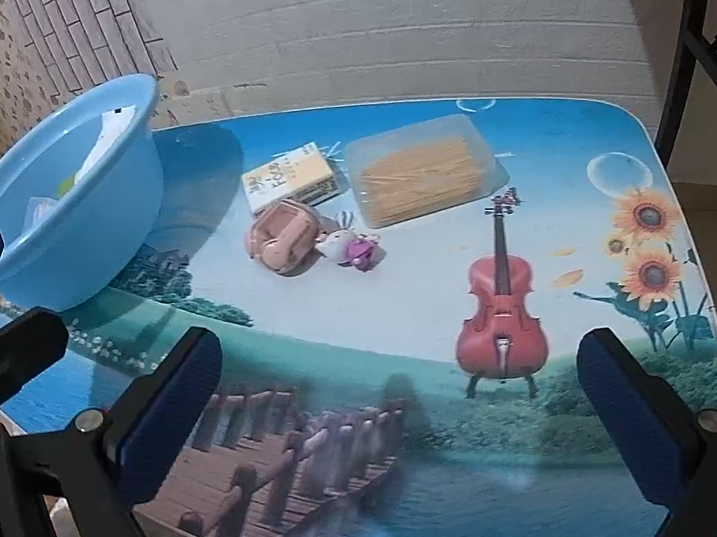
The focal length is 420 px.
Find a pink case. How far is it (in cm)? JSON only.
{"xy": [282, 241], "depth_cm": 24.0}
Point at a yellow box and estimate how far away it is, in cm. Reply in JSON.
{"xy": [291, 176], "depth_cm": 28.8}
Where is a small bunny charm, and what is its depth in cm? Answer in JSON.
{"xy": [353, 247], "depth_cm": 24.1}
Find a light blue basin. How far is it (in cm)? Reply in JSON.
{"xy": [121, 202], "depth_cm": 24.8}
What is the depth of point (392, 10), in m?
0.711
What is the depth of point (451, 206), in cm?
27.2
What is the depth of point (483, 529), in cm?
13.6
